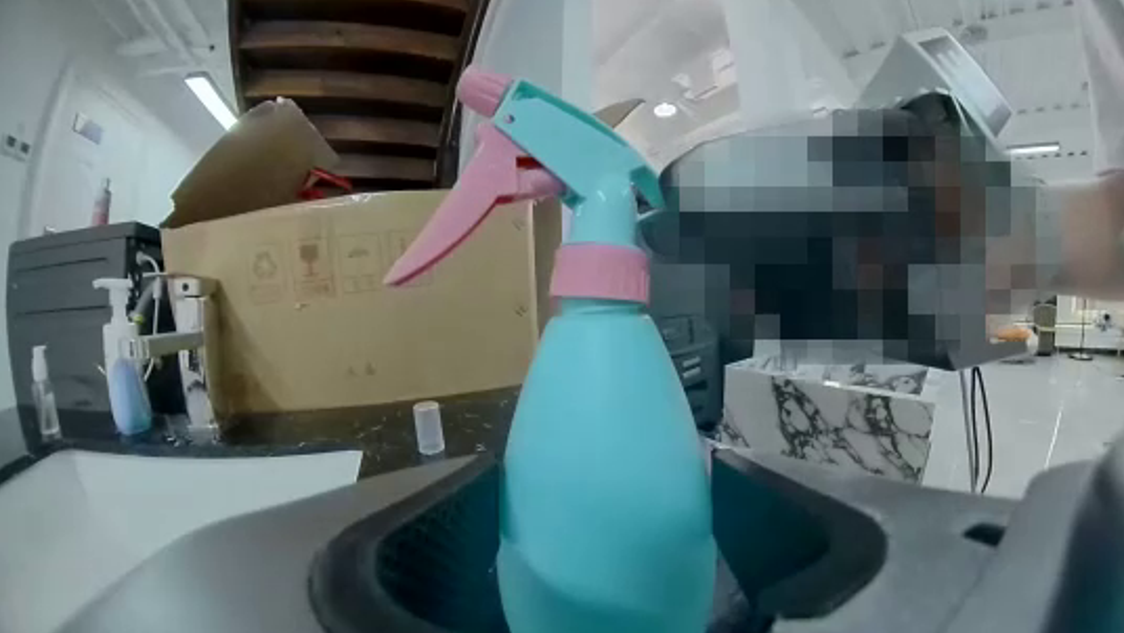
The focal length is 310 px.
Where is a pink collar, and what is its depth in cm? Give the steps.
Pixel: (600, 269)
Opposite edges: (552, 274), (649, 274)
Size in pixels = 649 − 552 = 97 px
True size ≈ 2.6 cm
Depth = focal length × true size ÷ size in pixels = 310 × 2.6 ÷ 97 = 8.3 cm
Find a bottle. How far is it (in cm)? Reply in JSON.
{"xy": [607, 487], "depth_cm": 6.9}
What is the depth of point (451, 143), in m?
1.75
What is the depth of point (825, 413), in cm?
51.6
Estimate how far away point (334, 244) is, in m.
0.30
